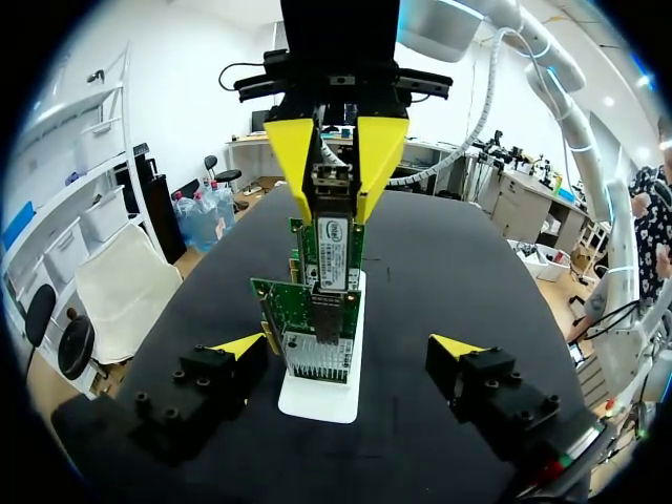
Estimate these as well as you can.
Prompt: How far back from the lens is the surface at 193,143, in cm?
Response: 169.8 cm

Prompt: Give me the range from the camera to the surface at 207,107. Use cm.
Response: 167.8 cm

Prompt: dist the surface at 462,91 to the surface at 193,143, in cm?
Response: 324.9 cm

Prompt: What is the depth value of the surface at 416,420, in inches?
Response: 6.9 in

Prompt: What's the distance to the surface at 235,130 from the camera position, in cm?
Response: 231.8 cm

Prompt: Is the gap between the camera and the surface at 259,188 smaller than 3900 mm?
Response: Yep

